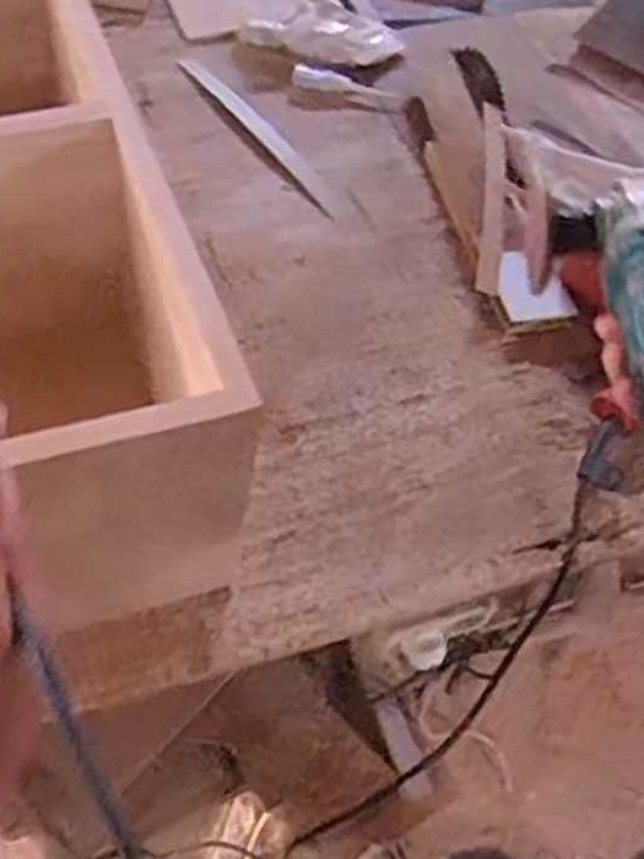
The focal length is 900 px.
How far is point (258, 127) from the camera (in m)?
0.99
